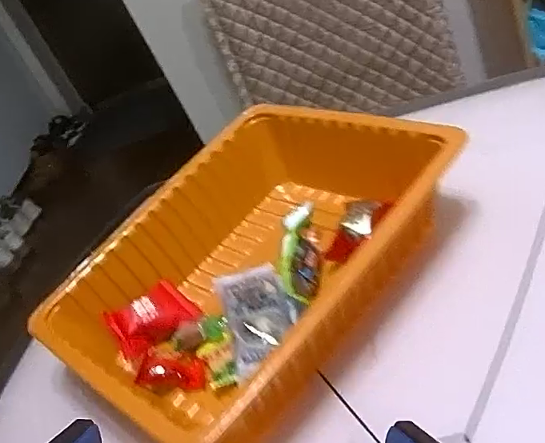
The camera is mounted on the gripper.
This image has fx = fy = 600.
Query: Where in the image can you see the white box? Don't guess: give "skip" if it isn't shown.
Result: skip
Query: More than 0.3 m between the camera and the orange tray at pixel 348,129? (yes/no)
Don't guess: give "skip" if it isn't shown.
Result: Yes
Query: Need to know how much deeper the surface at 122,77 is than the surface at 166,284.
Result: Just about 2.61 m.
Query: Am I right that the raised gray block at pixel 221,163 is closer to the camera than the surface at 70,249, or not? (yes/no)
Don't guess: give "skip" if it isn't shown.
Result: skip
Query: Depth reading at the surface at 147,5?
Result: 1.31 m from the camera.
